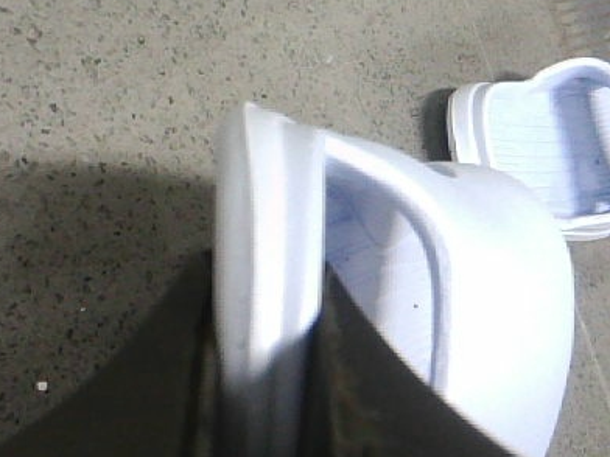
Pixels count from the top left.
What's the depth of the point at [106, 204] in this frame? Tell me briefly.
That's 23.4 cm.
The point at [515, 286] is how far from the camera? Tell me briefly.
It's 15.9 cm away.
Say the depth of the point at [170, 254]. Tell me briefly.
Estimated at 24.7 cm.
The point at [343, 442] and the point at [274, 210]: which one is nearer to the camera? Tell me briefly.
Looks like the point at [343, 442].
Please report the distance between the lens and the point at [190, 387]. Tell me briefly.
I'd say 8.2 cm.
